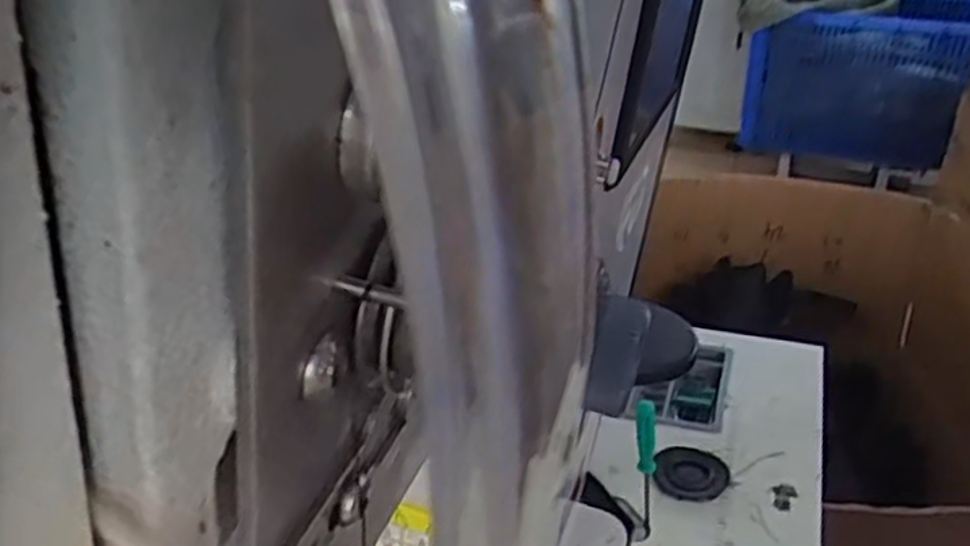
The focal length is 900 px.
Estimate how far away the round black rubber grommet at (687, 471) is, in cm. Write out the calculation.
Opposite edges: (652, 474), (730, 474)
Real size ≈ 5.4 cm
Size in pixels = 730 − 652 = 78 px
Depth = focal length × real size ÷ size in pixels = 900 × 5.4 ÷ 78 = 62.3 cm
